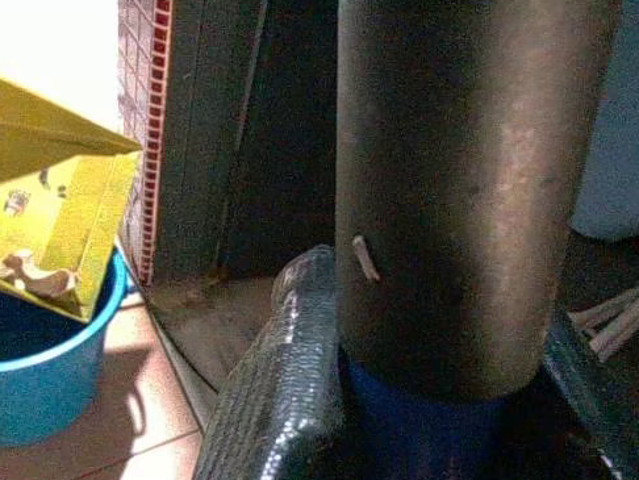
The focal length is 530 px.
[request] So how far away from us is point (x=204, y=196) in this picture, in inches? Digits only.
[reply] 38.0
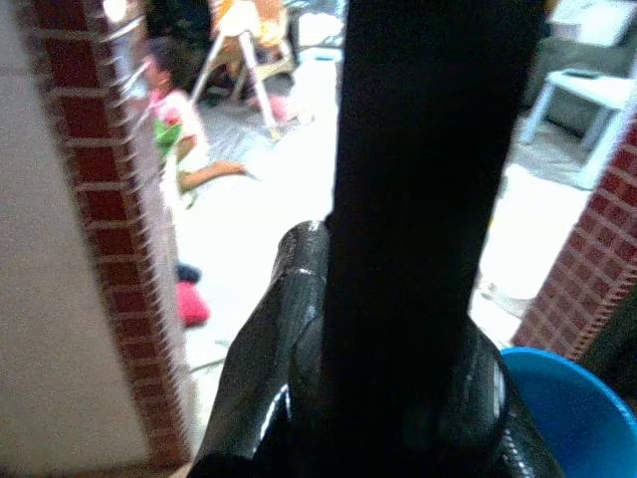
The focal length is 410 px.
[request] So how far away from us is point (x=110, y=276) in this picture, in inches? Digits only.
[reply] 21.0
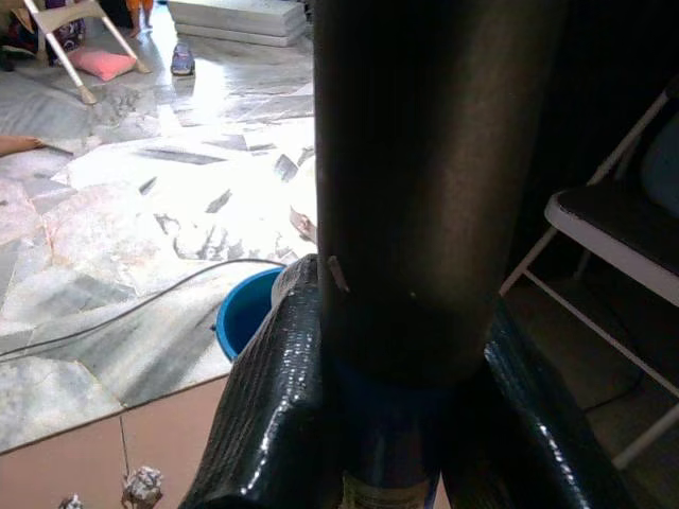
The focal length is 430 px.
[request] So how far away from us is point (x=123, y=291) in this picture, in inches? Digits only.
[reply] 46.0
